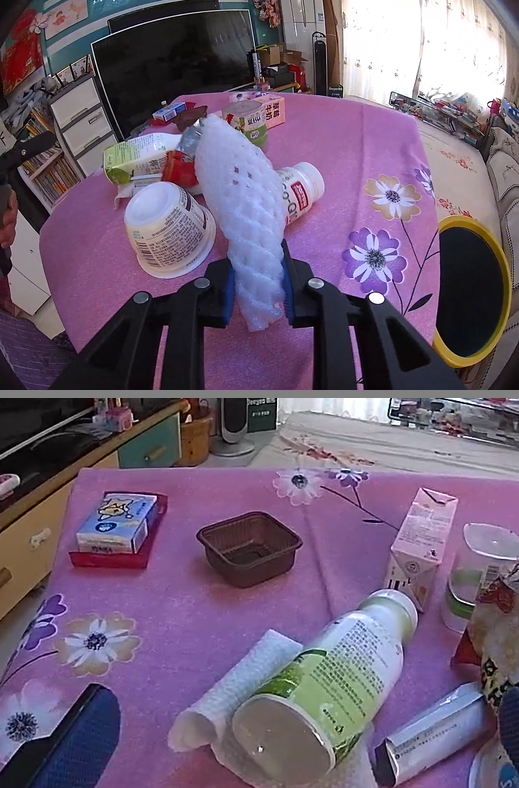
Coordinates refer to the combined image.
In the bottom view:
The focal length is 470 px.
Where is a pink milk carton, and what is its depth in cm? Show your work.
Location: (422, 536)
Endpoints: (393, 539), (444, 556)
Size in the image = √((444 − 393)² + (556 − 539)²) = 54 px
Real size ≈ 4.0 cm
Depth = focal length × real size / size in the image = 470 × 4.0 / 54 = 34.8 cm
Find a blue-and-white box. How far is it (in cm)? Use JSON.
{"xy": [119, 529], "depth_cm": 37.6}
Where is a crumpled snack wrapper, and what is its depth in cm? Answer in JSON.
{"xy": [517, 632], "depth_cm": 24.3}
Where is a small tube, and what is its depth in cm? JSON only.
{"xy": [434, 735], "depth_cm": 23.7}
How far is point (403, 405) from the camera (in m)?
2.57
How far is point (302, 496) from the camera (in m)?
0.48
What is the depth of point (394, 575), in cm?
34.8
